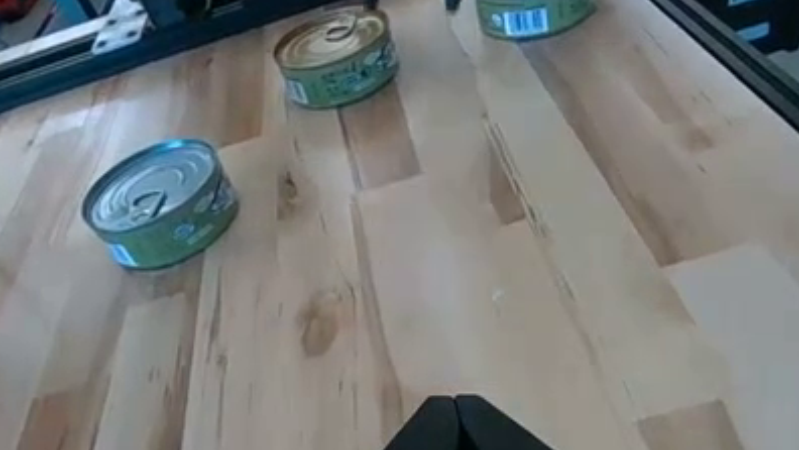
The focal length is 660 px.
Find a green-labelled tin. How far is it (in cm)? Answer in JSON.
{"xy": [160, 206], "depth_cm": 36.7}
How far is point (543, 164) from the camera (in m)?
0.349
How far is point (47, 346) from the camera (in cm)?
35.5
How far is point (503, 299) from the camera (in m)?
0.292
